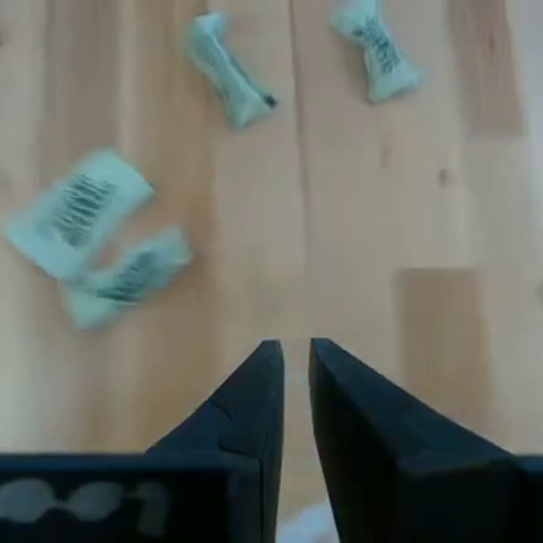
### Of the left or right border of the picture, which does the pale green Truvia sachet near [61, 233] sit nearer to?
left

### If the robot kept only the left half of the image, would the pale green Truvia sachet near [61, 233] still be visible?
yes

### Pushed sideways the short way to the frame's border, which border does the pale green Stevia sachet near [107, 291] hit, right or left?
left

